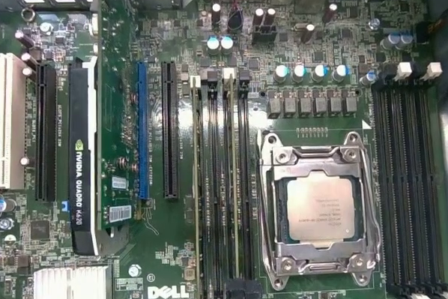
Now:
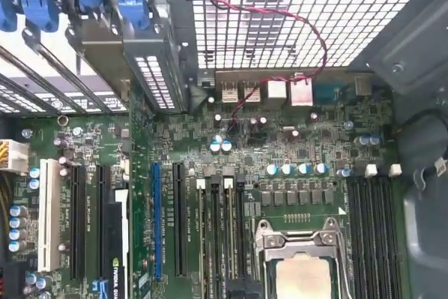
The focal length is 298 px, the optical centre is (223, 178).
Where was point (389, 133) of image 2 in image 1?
[422, 34]
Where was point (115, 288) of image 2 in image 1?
[78, 179]
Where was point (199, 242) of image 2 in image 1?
[194, 159]
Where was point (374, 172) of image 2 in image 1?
[408, 71]
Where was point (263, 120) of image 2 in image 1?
[271, 11]
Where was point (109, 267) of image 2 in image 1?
[71, 153]
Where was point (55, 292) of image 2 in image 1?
[19, 219]
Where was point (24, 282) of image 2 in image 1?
out of view
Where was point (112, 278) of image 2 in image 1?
[75, 166]
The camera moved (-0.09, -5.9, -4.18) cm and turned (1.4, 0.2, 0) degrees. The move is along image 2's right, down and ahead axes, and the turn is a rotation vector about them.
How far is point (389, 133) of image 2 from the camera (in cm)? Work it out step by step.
Match in image 1: (422, 34)
Lens distortion: small
With the camera's turn undone = (422, 34) rotated by (-1.4, -0.2, 0) degrees = (418, 43)
Parallax in y = 43 − 133 = -90 px
Pixels from centre = 43 − 178 = -135 px
Depth = (focal length × move down − pixels from centre × move ahead) / parallax = (298 × (-5.9) − (-135) × (-4.18)) / (-90) = (-1758.2 − 564.3) / (-90) = -2322.5 / (-90) = 25.8 cm
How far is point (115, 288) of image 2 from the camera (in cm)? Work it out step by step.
Match in image 1: (78, 179)
Lens distortion: small
With the camera's turn undone = (78, 179) rotated by (-1.4, -0.2, 0) degrees = (77, 186)
Parallax in y = 186 − 288 = -102 px
Pixels from centre = 186 − 178 = 8 px
Depth = (focal length × move down − pixels from centre × move ahead) / parallax = (298 × (-5.9) − 8 × (-4.18)) / (-102) = (-1758.2 − (-33.44)) / (-102) = -1724.76 / (-102) = 16.9 cm
